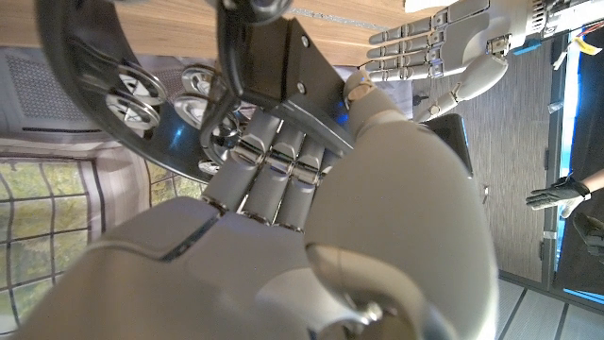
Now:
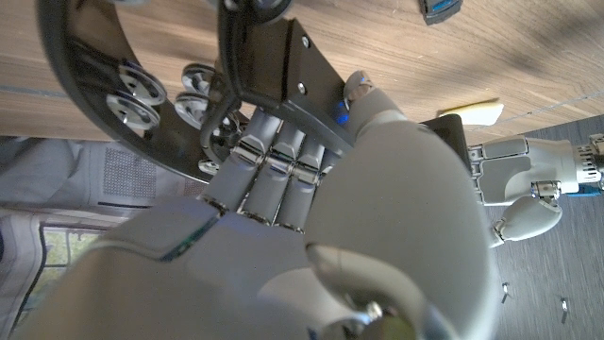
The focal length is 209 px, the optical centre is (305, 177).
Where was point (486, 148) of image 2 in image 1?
[451, 9]
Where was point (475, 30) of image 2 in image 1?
out of view
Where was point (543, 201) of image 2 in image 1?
[494, 56]
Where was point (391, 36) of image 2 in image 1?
out of view
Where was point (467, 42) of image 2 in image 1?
out of view
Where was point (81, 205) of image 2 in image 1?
[2, 132]
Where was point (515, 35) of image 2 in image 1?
out of view
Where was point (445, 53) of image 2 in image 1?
out of view
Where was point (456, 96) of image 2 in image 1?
out of view
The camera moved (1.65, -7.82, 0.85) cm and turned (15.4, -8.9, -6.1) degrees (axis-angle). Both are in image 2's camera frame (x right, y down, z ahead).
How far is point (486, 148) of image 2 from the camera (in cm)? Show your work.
Match in image 1: (451, 9)
Lens distortion: small, but non-square pixels can throw off triangulation
Estimated depth ~ 30.7 cm
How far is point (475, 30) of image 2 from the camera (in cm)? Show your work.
Match in image 1: out of view, so can't triangulate
Estimated depth ~ 23.5 cm
